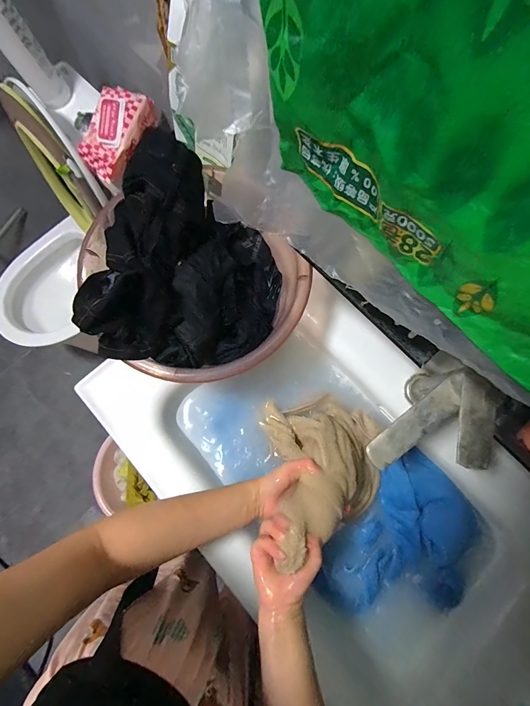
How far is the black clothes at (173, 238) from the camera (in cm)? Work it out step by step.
Edge pixels: (168, 131), (170, 366)
Physical size: about 36.5 cm
Apparent size = sqrt((170 - 168)^2 + (366 - 131)^2) = 235 px
Focal length: about 310 px
Depth = focal length * physical size / apparent size = 310 * 36.5 / 235 = 48.1 cm
